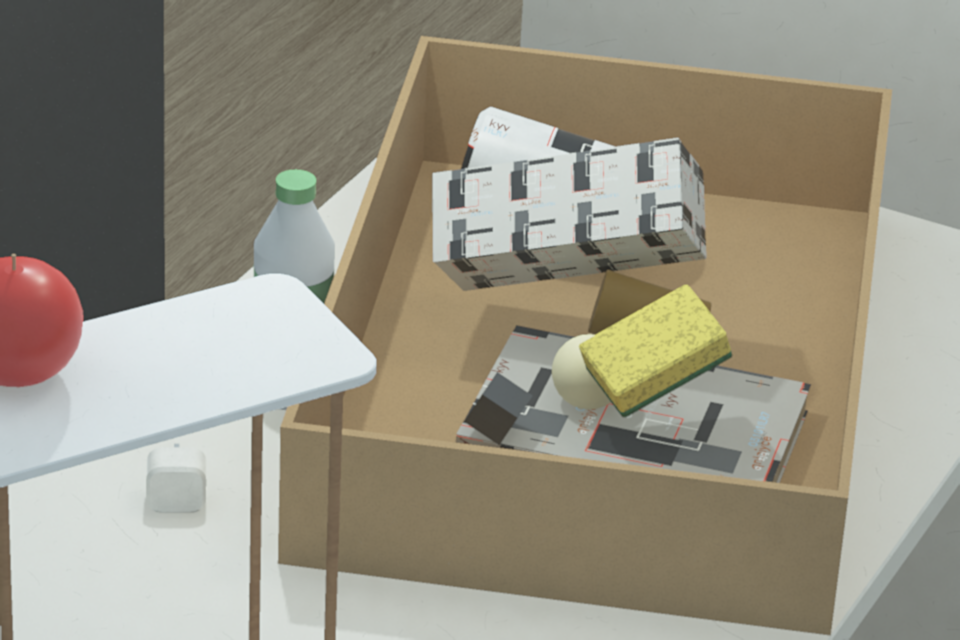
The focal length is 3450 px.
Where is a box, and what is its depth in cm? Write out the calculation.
Location: (569, 215)
Endpoints: (433, 233), (703, 197)
Size in pixels = √((703 − 433)² + (233 − 197)²) = 272 px
Real size ≈ 21.0 cm
Distance = focal length × real size ÷ size in pixels = 3450 × 21.0 ÷ 272 = 266.4 cm
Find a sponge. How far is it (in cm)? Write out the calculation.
Location: (655, 351)
Endpoints: (597, 383), (713, 317)
Size in pixels = √((713 − 597)² + (383 − 317)²) = 133 px
Real size ≈ 9.9 cm
Distance = focal length × real size ÷ size in pixels = 3450 × 9.9 ÷ 133 = 256.8 cm
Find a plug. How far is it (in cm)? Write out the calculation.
Location: (176, 480)
Endpoints: (146, 478), (205, 478)
Size in pixels = 205 − 146 = 59 px
Real size ≈ 4.3 cm
Distance = focal length × real size ÷ size in pixels = 3450 × 4.3 ÷ 59 = 251.4 cm
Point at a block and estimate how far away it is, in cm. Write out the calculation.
Location: (498, 408)
Endpoints: (481, 433), (514, 383)
Size in pixels = √((514 − 481)² + (433 − 383)²) = 60 px
Real size ≈ 4.5 cm
Distance = focal length × real size ÷ size in pixels = 3450 × 4.5 ÷ 60 = 258.8 cm
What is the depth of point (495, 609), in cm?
245.5
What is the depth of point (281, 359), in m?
2.148
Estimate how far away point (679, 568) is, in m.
2.436
